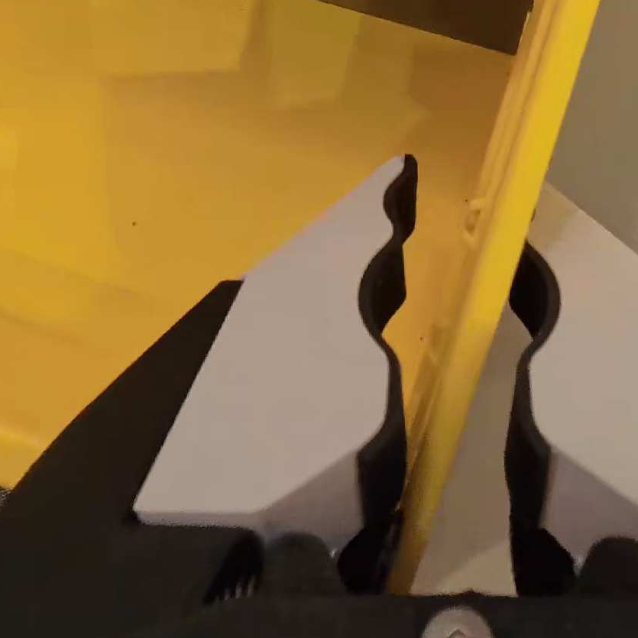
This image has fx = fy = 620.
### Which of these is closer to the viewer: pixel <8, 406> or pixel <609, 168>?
Pixel <609, 168>.

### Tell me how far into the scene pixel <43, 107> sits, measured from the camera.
8.4 in.

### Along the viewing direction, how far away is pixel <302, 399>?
3.1 in.

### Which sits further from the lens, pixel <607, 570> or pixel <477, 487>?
Pixel <477, 487>.

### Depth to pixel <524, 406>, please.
2.9 in.

